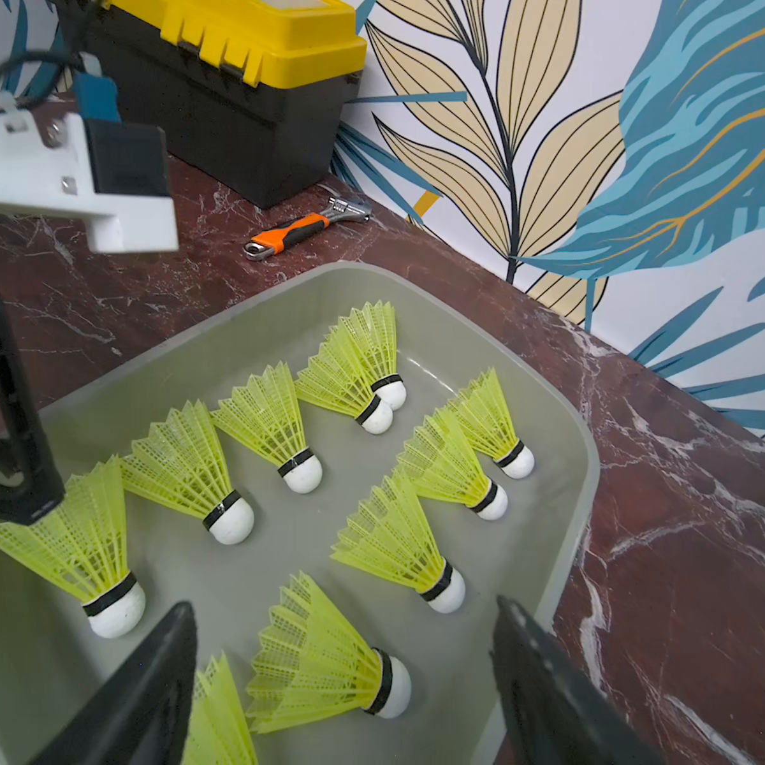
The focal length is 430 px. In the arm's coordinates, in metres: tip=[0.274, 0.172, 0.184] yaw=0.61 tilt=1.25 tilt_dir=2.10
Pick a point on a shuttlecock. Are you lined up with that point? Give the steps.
Shuttlecock: pixel (322, 676)
Going straight down, the gripper lands at: (271, 724)
Error right in the picture ≈ 0.019 m
Error up in the picture ≈ 0.016 m
Picture right, in the arm's axes = (cos(yaw), sin(yaw)) = (cos(0.61), sin(0.61)) = (0.820, 0.573)
Picture up, in the arm's axes = (-sin(yaw), cos(yaw)) = (-0.573, 0.820)
Move = error right × picture right + error up × picture up = 0.019 × (0.820, 0.573) + 0.016 × (-0.573, 0.820) = (0.006, 0.024) m
New position = tip + move = (0.274, 0.172) + (0.006, 0.024) = (0.280, 0.196) m
Distance to move = √(0.006² + 0.024²) = 0.025 m
Lined up (within 0.02 m)? 0.025 ≥ 0.02, so no
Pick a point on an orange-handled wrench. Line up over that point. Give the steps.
Orange-handled wrench: pixel (271, 240)
Going straight down, the gripper lands at: (271, 724)
Error right in the picture ≈ -0.048 m
Error up in the picture ≈ 0.386 m
Picture right, in the arm's axes = (cos(yaw), sin(yaw)) = (cos(0.61), sin(0.61)) = (0.820, 0.573)
Picture up, in the arm's axes = (-sin(yaw), cos(yaw)) = (-0.573, 0.820)
Move = error right × picture right + error up × picture up = -0.048 × (0.820, 0.573) + 0.386 × (-0.573, 0.820) = (-0.261, 0.289) m
New position = tip + move = (0.274, 0.172) + (-0.261, 0.289) = (0.013, 0.461) m
Distance to move = √((-0.261)² + 0.289²) = 0.389 m
Lined up before the move (within 0.02 m)? 0.389 ≥ 0.02, so no
